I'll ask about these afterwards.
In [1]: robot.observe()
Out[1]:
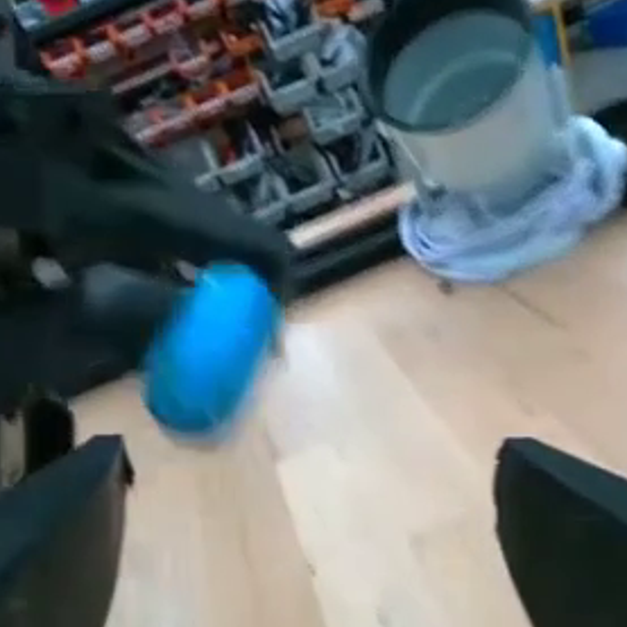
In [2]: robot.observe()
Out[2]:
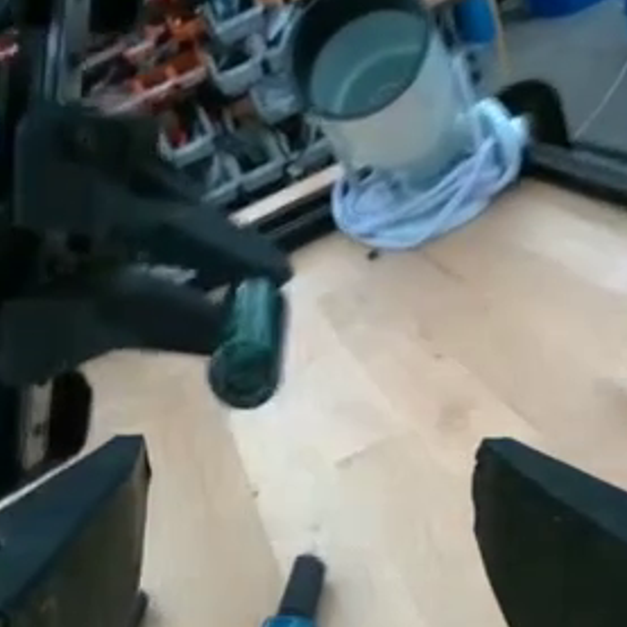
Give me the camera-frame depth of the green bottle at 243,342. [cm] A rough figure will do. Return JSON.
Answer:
{"result_cm": 17}
